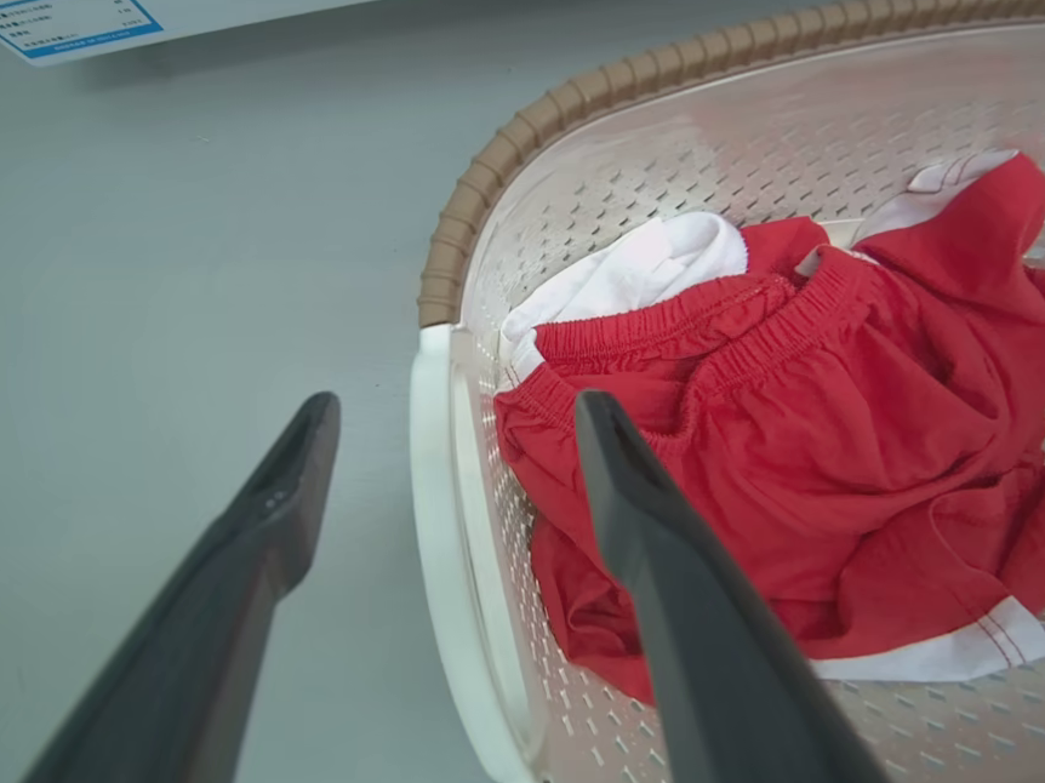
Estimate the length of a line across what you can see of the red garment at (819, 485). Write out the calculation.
Physical size ≈ 18.2 cm
Edge pixels: (750, 228), (865, 655)
Size in pixels = √((865 - 750)² + (655 - 228)²) = 442 px
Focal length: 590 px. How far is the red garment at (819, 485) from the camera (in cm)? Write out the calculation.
Depth = focal length × physical size / size in pixels = 590 × 18.2 / 442 = 24.3 cm
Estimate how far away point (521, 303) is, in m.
0.24
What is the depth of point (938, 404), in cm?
22.0
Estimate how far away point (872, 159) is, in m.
0.22
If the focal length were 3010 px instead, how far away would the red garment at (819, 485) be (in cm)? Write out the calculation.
Depth = focal length × physical size / size in pixels = 3010 × 18.2 / 442 = 123.9 cm
